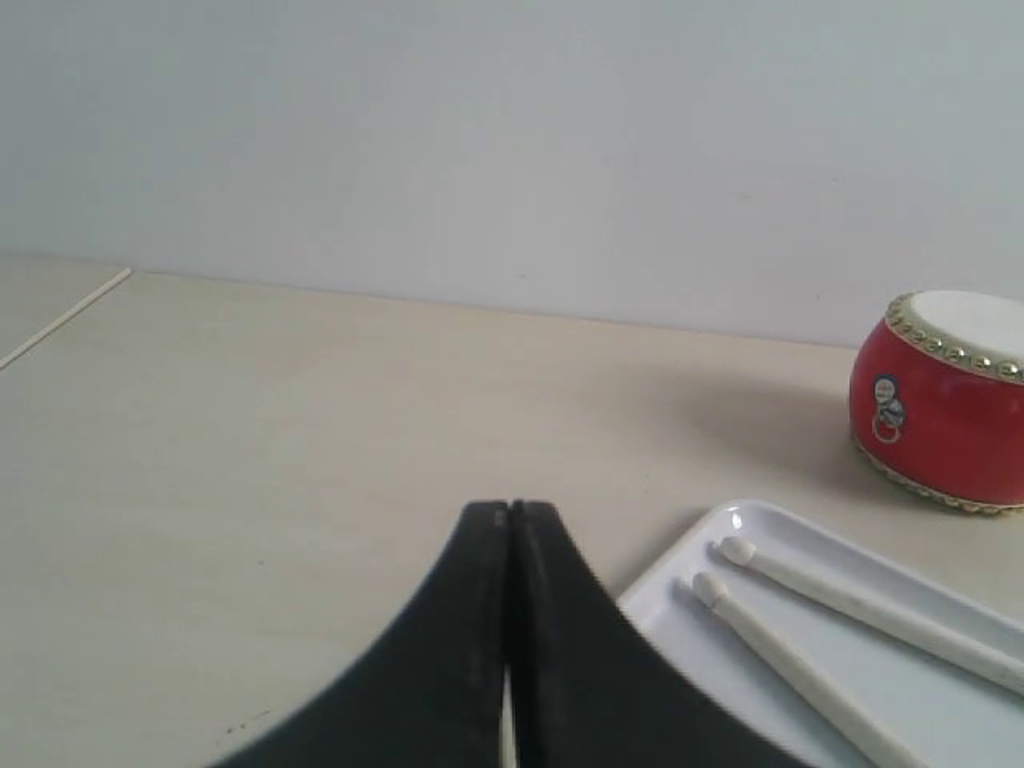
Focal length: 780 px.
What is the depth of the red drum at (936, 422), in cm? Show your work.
Real size ≈ 13.5 cm
Opposite edges: (936, 292), (936, 501)
Size in pixels = 501 − 292 = 209 px
Distance = focal length × real size ÷ size in pixels = 780 × 13.5 ÷ 209 = 50.4 cm
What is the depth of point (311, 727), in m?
0.063
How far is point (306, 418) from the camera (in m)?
0.523
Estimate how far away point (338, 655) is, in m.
0.356
